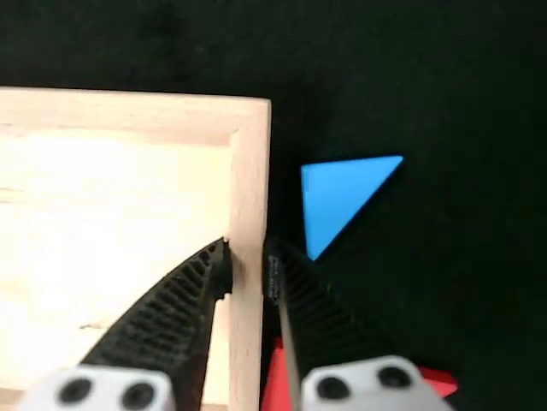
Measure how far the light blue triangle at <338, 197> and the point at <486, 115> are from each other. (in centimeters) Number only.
5.8
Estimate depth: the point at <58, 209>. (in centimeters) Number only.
13.5
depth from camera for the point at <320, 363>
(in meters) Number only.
0.080
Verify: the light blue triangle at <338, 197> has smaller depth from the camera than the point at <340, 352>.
No
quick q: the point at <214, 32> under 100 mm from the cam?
No
